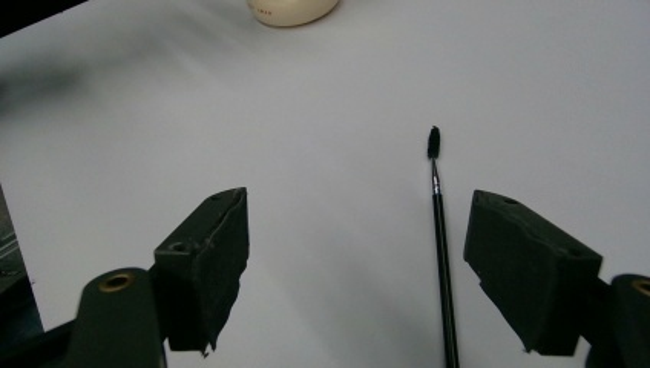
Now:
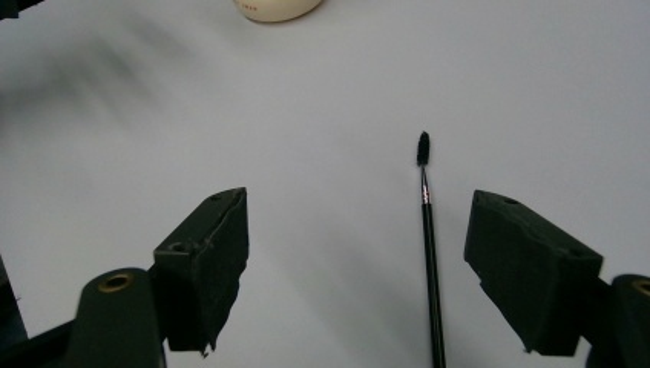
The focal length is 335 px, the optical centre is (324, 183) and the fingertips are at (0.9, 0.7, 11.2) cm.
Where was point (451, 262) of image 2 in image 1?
[458, 259]
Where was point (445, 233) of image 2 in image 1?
[454, 227]
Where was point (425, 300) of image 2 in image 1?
[434, 294]
